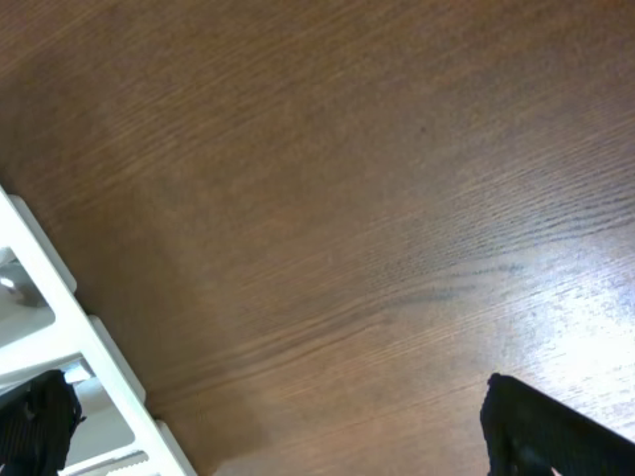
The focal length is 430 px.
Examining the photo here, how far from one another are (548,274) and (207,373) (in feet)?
0.855

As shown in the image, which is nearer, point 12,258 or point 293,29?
point 293,29

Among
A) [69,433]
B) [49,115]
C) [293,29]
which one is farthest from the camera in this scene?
[49,115]

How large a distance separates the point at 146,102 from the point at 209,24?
0.220 ft

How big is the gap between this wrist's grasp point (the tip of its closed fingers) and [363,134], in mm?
218

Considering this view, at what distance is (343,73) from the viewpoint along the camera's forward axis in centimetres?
27.3

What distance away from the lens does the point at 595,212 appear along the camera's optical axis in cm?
29.0

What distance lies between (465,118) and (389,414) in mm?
225

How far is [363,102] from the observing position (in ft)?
0.910

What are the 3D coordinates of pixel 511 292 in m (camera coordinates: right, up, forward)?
(0.132, -0.038, 0.308)

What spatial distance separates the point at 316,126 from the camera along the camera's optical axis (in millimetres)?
283

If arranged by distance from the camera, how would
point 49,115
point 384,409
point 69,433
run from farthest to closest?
point 384,409, point 49,115, point 69,433

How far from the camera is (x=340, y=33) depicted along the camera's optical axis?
0.876ft

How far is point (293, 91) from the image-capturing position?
277 millimetres

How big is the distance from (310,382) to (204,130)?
206mm

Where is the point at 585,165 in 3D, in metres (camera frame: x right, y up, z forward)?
(0.166, 0.045, 0.282)

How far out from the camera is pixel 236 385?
0.342 m

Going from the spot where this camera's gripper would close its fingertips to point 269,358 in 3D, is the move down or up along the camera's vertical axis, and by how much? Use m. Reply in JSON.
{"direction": "down", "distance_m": 0.060}

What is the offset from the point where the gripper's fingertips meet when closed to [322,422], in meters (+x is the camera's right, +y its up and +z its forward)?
(0.012, -0.114, 0.252)

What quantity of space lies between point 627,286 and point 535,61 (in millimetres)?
160

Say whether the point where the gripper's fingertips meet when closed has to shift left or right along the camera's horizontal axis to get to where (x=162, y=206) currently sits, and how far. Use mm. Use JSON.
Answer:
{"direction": "left", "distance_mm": 104}

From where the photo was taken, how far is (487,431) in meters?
0.098

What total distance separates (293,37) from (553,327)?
26.3 cm

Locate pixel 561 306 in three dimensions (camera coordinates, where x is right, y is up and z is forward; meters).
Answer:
(0.165, -0.046, 0.308)

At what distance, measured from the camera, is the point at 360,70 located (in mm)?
272

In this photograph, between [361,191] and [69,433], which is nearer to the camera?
[69,433]

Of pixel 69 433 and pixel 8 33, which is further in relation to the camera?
pixel 8 33
